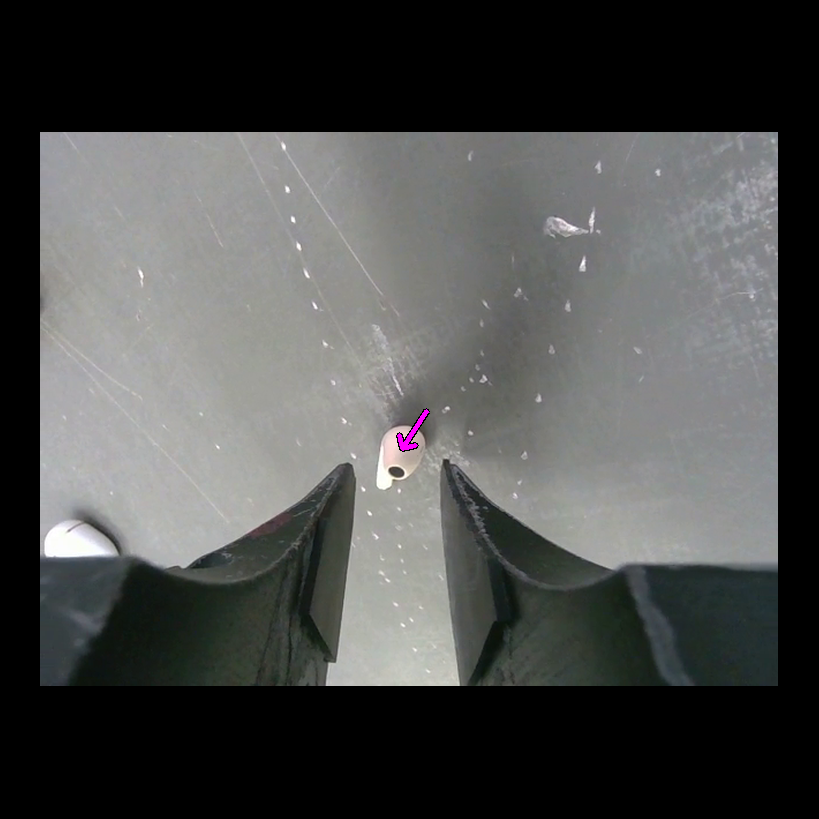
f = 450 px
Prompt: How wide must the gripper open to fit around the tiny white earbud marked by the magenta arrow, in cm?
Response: 1.4 centimeters, roughly.

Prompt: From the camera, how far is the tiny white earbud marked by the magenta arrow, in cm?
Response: 15.4 centimeters.

